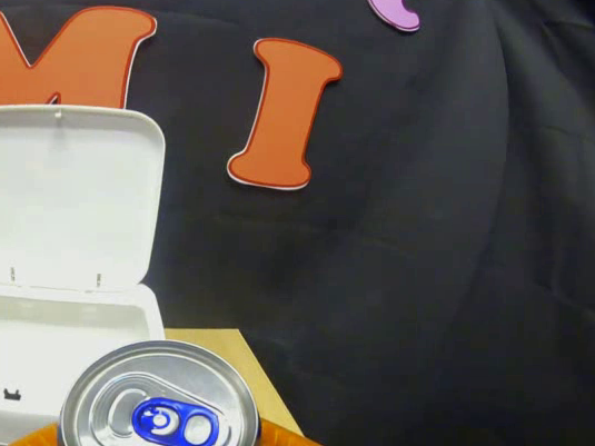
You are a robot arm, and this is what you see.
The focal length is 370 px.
pop can position in the image = (159,427)
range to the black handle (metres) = not found
point-to-point distance the spot at (326,52)–the bin at (27,358) (metres) = 0.650
sensor-to-spot at (159,366) distance (metres) = 0.107
